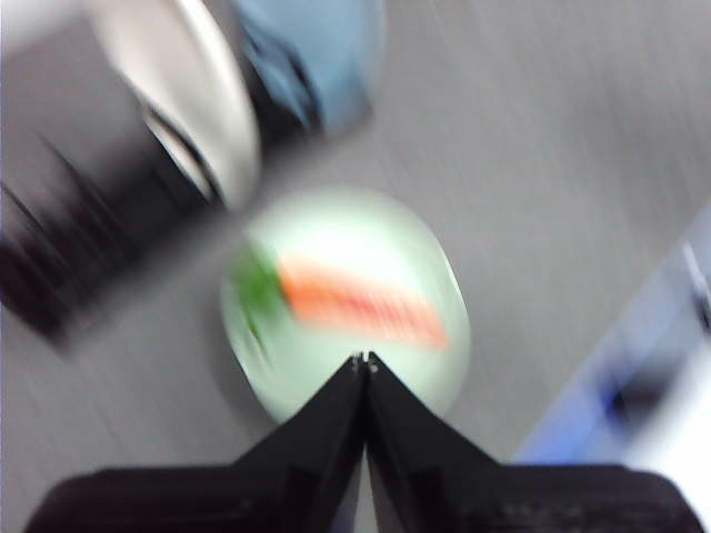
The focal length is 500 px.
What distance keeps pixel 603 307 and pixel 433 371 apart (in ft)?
0.554

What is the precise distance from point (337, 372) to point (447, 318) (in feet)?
1.115

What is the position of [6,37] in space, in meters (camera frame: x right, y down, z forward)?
(-0.479, -0.308, 0.671)

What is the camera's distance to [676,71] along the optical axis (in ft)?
2.005

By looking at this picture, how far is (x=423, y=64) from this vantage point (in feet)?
2.074

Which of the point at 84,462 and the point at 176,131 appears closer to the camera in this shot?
the point at 84,462

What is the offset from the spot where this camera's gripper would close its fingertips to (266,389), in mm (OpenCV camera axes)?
(-84, 75, 307)

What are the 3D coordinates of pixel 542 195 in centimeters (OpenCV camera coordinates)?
(18.6, -7.4, 52.5)

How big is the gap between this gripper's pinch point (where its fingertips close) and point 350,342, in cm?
32.5

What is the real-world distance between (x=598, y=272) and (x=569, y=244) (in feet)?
0.124

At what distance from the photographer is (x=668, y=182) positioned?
529 mm

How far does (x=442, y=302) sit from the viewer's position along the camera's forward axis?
455mm

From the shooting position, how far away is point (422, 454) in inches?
3.18

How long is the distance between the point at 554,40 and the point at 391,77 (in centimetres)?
21.9

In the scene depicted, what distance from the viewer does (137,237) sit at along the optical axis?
0.508m

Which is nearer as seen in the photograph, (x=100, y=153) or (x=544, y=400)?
(x=544, y=400)

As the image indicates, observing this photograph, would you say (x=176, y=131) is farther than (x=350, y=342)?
Yes

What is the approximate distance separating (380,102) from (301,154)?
4.69 inches

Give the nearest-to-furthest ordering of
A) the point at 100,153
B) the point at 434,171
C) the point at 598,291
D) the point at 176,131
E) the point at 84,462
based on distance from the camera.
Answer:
the point at 84,462 → the point at 598,291 → the point at 176,131 → the point at 434,171 → the point at 100,153

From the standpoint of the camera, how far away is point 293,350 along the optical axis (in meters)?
0.446

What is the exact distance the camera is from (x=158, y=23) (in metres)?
0.459

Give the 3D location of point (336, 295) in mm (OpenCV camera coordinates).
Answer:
(-26, 27, 468)

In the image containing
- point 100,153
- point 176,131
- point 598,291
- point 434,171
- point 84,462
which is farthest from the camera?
point 100,153

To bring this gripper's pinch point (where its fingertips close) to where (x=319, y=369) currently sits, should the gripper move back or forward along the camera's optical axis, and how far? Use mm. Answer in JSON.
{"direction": "forward", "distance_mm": 312}

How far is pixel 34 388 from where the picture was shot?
442 mm

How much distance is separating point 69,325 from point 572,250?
0.471 metres

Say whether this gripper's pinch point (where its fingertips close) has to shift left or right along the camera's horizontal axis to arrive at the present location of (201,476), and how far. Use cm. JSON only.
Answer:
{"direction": "left", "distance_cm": 1.9}
